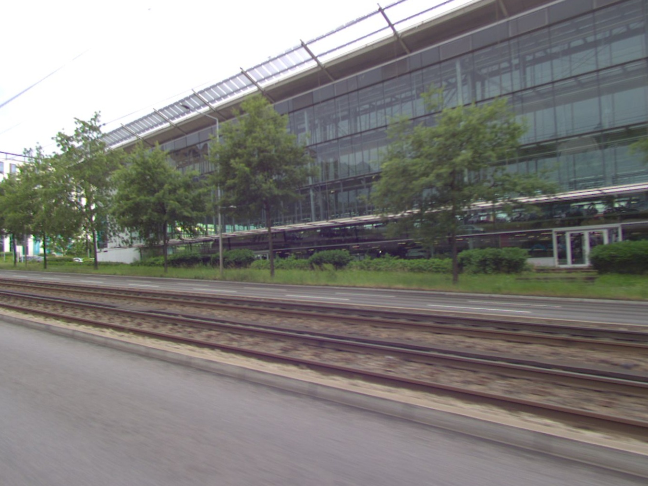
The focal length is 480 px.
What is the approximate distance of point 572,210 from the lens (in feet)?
159

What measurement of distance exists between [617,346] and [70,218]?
4581 centimetres

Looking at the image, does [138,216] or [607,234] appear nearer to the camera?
[607,234]

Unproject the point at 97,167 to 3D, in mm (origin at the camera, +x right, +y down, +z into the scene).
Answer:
(-21566, -6945, 44153)

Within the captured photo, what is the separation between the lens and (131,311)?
41.6 ft

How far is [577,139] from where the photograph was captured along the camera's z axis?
1282 inches

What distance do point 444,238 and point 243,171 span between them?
11.7m

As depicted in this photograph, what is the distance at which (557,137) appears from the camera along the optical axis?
3252 centimetres

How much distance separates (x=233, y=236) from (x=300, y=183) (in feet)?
76.0

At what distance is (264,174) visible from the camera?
2931 centimetres

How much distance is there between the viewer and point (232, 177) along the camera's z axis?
30357mm

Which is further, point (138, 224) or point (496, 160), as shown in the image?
point (138, 224)

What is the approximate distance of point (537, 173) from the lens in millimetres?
23037

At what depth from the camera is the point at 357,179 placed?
43.3 metres

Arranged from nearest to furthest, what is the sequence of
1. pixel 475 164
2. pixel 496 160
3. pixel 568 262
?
pixel 496 160 < pixel 475 164 < pixel 568 262

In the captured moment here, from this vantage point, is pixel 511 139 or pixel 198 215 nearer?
pixel 511 139

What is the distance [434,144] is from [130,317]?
697 inches

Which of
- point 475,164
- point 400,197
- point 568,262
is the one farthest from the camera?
point 568,262

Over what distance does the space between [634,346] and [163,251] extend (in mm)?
34960

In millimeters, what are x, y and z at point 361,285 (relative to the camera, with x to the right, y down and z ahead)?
(1895, 2142, 24915)

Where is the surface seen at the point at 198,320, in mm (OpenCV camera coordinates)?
(-2992, 1777, 11207)

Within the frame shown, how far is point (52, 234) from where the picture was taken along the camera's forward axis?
47445mm

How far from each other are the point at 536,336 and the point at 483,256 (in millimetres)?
21212
